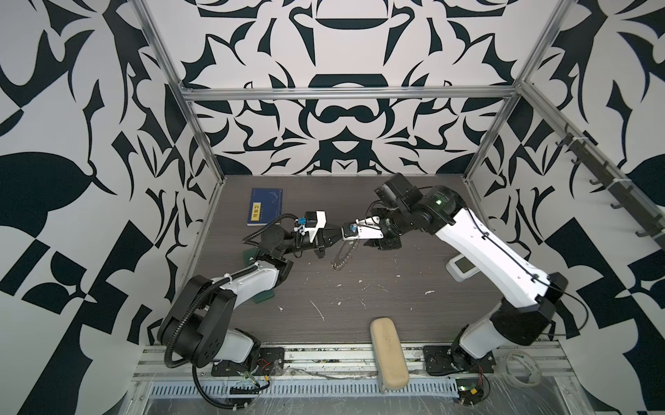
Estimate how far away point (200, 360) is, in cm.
43.4
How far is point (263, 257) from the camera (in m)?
0.671
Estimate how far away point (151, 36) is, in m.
0.791
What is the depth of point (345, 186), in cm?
124.2
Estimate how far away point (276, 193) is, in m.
1.149
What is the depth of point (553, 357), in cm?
77.8
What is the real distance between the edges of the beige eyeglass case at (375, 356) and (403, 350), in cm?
8.1
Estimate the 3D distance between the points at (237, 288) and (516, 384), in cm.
75.7
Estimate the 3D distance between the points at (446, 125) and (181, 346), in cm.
111.2
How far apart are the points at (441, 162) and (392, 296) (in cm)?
68.3
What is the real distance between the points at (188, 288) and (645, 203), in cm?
93.3
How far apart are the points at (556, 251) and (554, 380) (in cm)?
35.8
